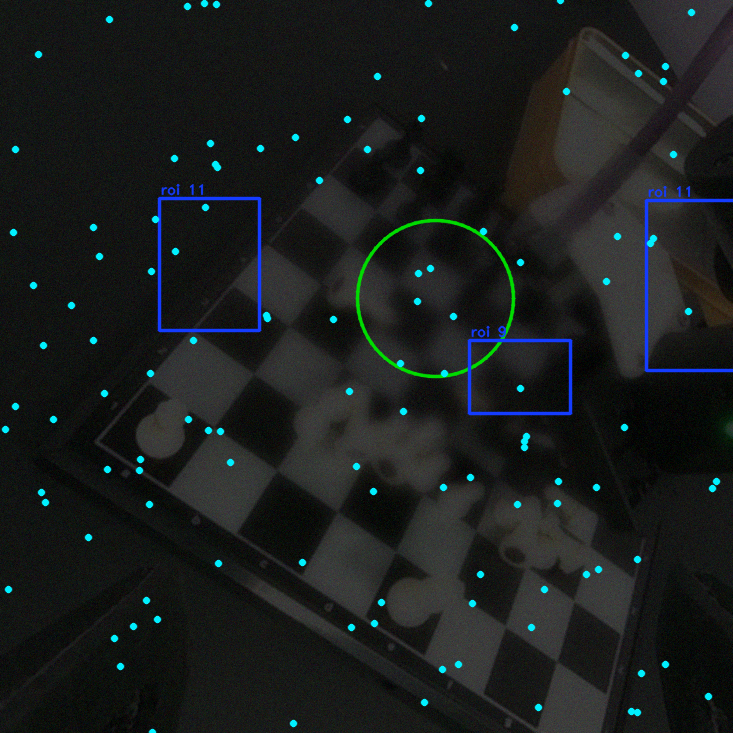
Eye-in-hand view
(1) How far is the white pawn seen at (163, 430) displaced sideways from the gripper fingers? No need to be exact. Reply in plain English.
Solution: Approximately 102 millimetres to the left.
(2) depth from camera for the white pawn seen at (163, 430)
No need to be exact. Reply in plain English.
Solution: About 270 millimetres.
